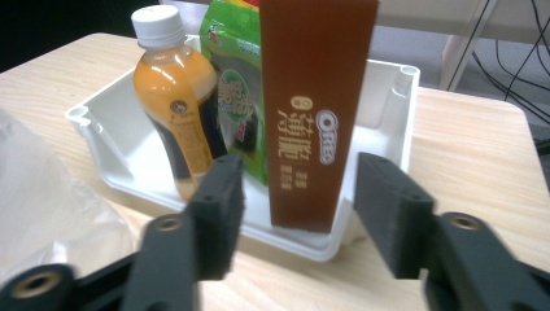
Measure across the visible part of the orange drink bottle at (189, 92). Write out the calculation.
Real size ≈ 5.4 cm
Edges: (146, 112), (216, 81)
Size in pixels = √((216 − 146)² + (112 − 81)²) = 77 px
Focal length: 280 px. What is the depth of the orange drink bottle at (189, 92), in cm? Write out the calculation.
Depth = focal length × real size ÷ size in pixels = 280 × 5.4 ÷ 77 = 19.6 cm
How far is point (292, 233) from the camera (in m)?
0.247
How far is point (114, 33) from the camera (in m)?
1.354
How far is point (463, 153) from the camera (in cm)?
31.2
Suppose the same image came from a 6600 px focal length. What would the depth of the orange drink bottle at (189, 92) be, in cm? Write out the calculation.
Depth = focal length × real size ÷ size in pixels = 6600 × 5.4 ÷ 77 = 462.9 cm
